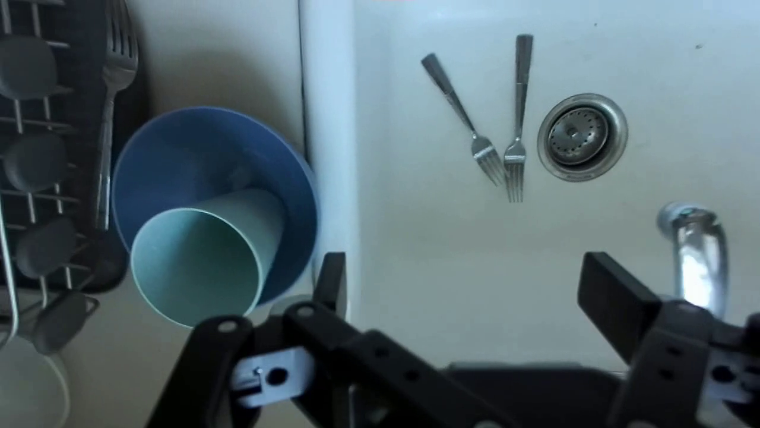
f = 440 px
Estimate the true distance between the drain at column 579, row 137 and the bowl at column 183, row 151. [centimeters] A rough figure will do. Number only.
48
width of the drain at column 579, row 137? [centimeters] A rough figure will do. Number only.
11
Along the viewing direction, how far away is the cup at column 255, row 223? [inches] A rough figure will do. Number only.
12
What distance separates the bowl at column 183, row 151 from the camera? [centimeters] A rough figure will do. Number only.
39
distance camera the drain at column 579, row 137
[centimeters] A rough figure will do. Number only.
58
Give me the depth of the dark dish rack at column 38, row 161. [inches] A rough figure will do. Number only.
11
